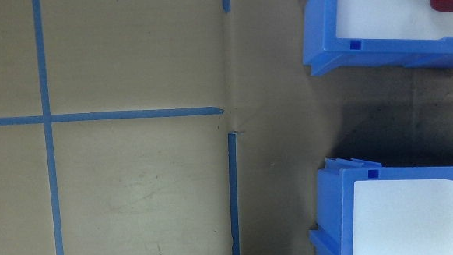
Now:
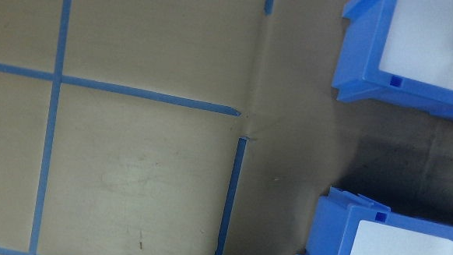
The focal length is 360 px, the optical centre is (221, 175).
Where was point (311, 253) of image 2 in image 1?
[323, 225]
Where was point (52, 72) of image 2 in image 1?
[41, 114]
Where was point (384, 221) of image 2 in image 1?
[377, 177]
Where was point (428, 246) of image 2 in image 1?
[434, 192]
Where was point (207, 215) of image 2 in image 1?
[216, 214]
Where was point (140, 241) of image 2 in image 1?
[160, 253]
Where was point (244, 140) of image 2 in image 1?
[233, 135]
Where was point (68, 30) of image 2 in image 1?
[47, 74]
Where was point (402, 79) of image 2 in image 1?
[361, 41]
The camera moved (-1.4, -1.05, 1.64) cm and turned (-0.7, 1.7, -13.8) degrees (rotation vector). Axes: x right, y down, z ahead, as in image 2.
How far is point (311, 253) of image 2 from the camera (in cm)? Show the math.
Match in image 1: (323, 225)
Lens distortion: small
With the camera's turn undone = (323, 225) rotated by (0.7, -1.7, 13.8) degrees = (297, 242)
Shift in x = 297 - 311 = -14 px
Pixels from centre = 297 - 221 = 76 px
Depth = (focal length * move right - pixels from centre * move ahead) / shift = (360 * (-1.4) - 76 * 1.64) / (-14) = (-504 - 124.64) / (-14) = -628.64 / (-14) = 44.9 cm
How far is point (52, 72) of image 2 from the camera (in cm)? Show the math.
Match in image 1: (41, 114)
Lens distortion: small
With the camera's turn undone = (41, 114) rotated by (0.7, -1.7, 13.8) degrees = (48, 65)
Shift in y = 65 - 72 = -7 px, too small to triangulate
Estimated depth: about 44.0 cm
